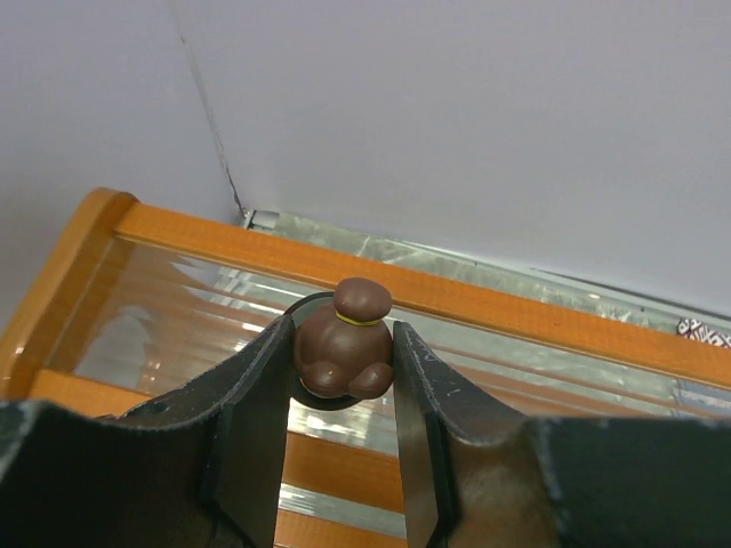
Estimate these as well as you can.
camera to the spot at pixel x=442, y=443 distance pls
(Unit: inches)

approx. 2.4 inches

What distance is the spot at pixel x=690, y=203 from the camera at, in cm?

approx. 39.9 centimeters

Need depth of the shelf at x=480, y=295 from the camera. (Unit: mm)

approx. 215 millimeters

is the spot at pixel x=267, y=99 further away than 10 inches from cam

yes

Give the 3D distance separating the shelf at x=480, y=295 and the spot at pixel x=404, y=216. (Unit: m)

approx. 0.308 meters

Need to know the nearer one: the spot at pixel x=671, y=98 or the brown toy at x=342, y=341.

the brown toy at x=342, y=341

